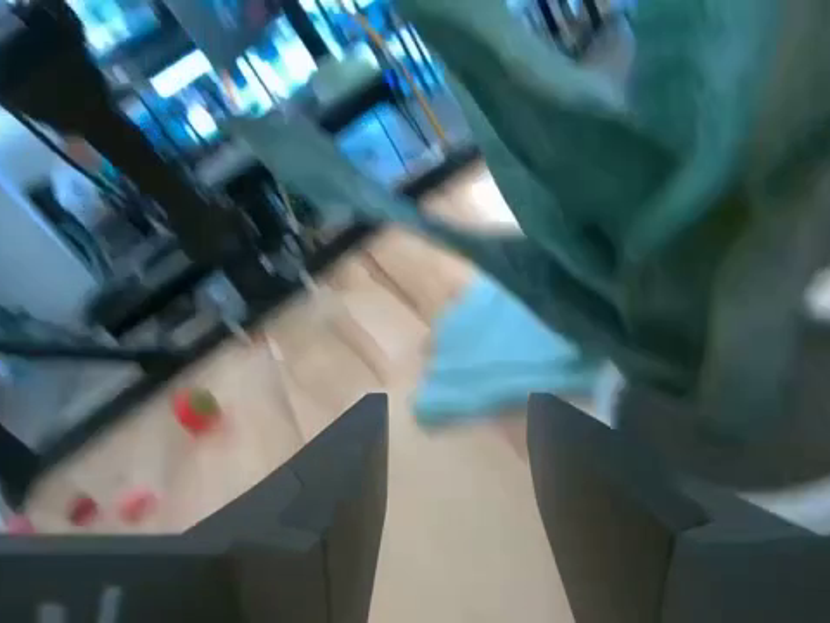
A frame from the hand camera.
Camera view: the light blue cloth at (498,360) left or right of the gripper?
right
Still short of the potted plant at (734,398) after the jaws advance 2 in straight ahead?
nope
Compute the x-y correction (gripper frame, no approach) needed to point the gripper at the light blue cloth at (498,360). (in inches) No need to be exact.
2 in to the right; 4 in down
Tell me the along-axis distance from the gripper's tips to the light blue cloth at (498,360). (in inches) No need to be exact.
9 in
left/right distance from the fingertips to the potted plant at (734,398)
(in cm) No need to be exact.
8 cm to the right
